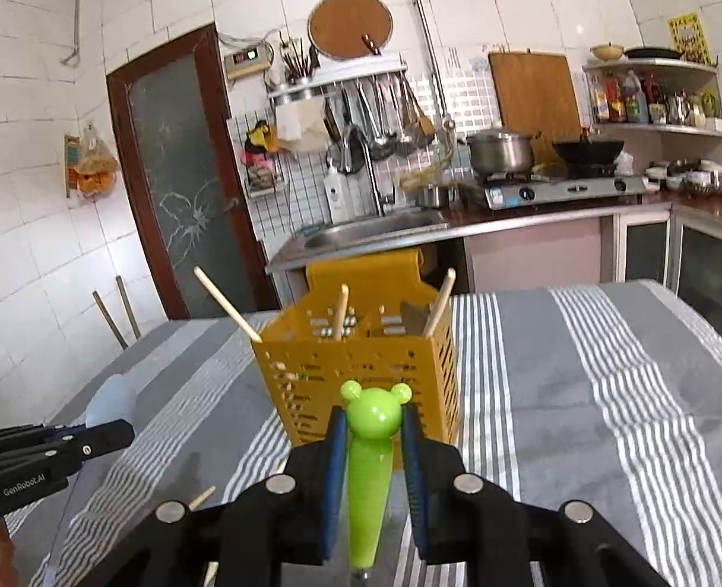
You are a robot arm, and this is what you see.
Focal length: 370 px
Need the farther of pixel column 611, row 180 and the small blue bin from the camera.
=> small blue bin not visible
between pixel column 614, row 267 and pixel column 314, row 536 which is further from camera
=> pixel column 614, row 267
